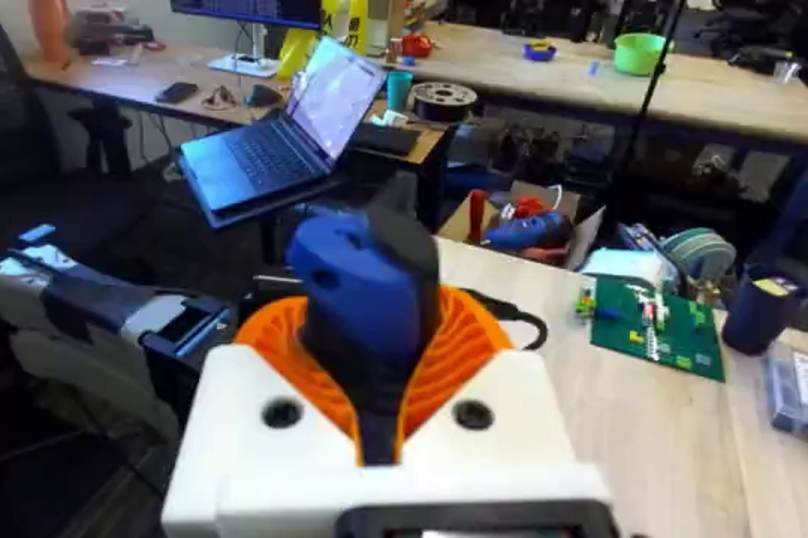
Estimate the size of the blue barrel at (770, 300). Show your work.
True size ≈ 11.5 cm
Edges: (744, 353), (785, 272)
Apparent size = √((785 - 744)² + (353 - 272)²) = 91 px
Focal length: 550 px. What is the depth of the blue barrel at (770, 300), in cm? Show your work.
Distance = focal length × true size / apparent size = 550 × 11.5 / 91 = 69.5 cm
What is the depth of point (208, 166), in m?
1.078
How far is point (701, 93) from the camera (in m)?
2.113
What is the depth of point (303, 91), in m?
1.225
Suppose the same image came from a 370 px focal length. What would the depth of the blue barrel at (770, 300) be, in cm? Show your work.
Distance = focal length × true size / apparent size = 370 × 11.5 / 91 = 46.8 cm
